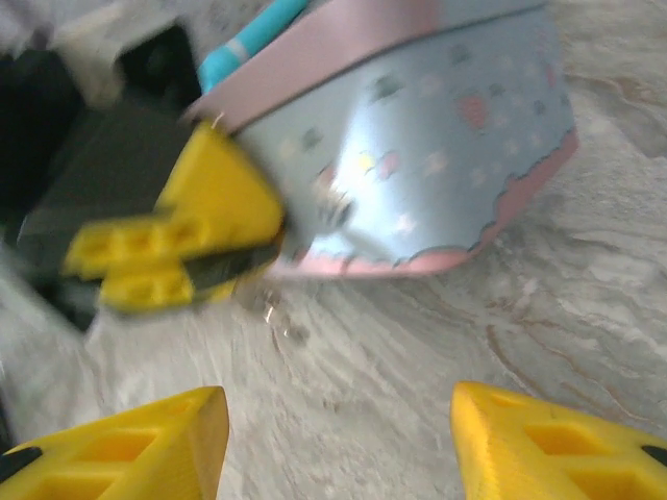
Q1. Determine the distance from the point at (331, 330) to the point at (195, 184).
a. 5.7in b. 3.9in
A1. a

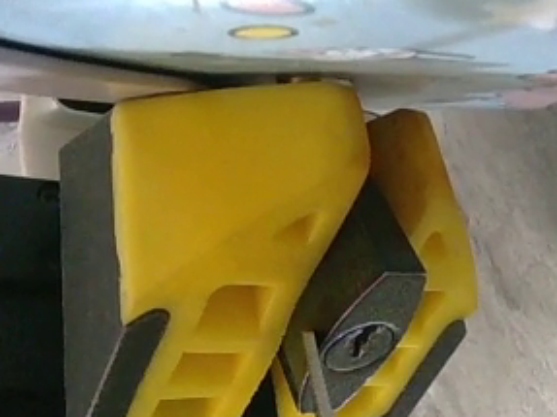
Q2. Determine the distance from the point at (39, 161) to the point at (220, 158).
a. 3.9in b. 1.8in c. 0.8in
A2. a

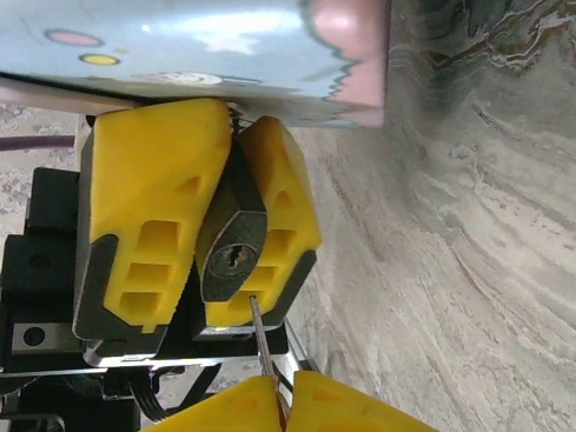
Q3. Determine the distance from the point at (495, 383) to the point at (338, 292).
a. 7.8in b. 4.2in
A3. a

